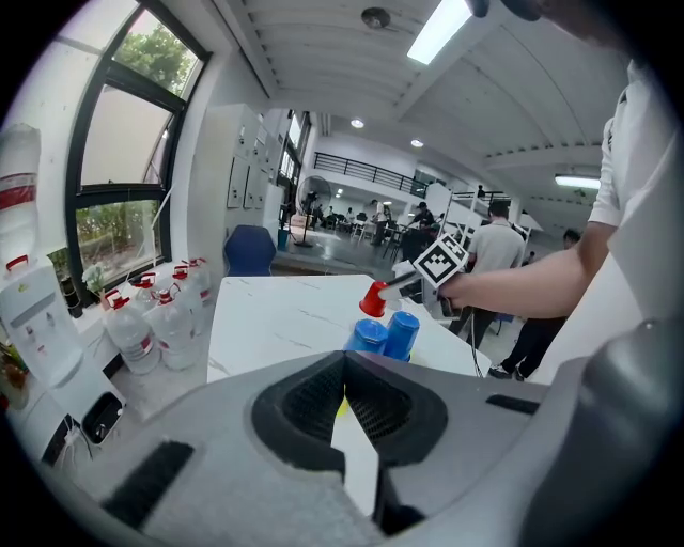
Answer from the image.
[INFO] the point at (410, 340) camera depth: 24 cm
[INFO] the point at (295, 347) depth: 34 cm
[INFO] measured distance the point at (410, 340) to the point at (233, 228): 164 cm
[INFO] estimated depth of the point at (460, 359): 38 cm
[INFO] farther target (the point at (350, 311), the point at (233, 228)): the point at (233, 228)
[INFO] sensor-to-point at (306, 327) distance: 41 cm
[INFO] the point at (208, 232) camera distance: 115 cm
